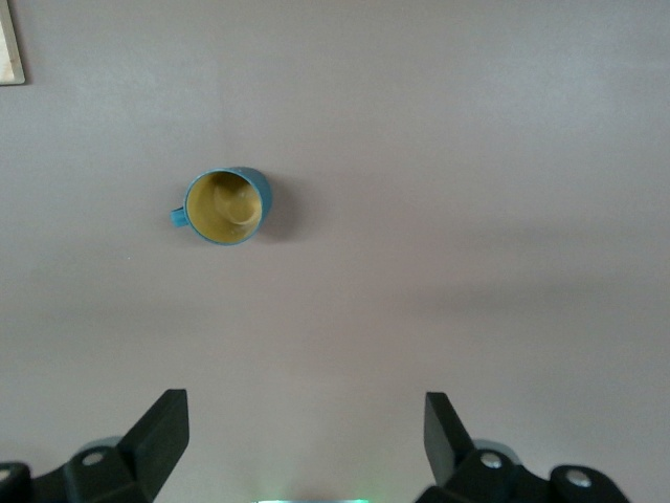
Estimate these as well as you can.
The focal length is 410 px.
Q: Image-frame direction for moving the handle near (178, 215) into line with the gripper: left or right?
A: right
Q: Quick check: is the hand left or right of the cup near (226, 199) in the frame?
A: right
